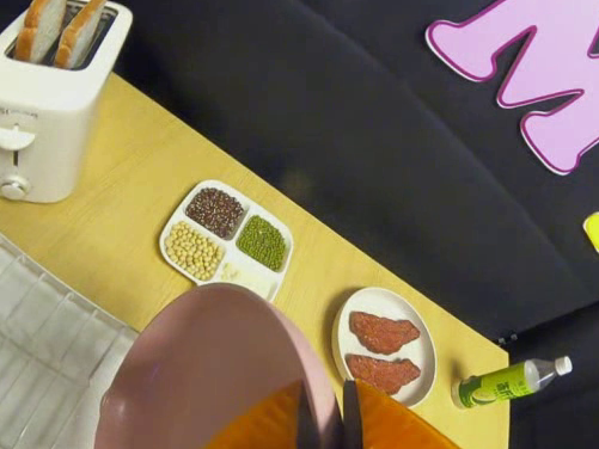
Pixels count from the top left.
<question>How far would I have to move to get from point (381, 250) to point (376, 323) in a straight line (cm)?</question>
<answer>25.6 centimeters</answer>
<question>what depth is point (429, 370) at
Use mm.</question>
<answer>521 millimeters</answer>
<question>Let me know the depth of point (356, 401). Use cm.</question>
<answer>12.2 centimeters</answer>
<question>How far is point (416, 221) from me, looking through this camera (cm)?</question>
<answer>68.3 centimeters</answer>
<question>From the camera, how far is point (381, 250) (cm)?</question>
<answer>75.4 centimeters</answer>
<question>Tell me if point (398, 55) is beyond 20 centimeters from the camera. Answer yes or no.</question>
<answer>yes</answer>
